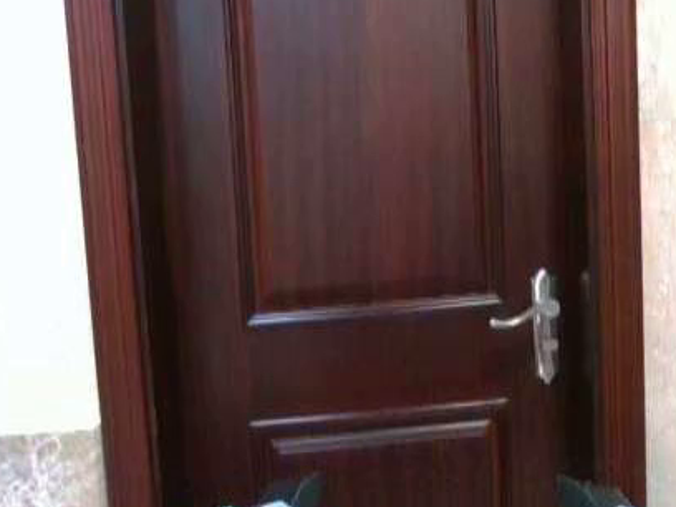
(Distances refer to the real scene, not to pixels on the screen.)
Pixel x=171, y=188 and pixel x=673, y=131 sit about 79.8 cm from each other.
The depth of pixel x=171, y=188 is 94.0 cm.
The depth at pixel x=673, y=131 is 77.2 cm.
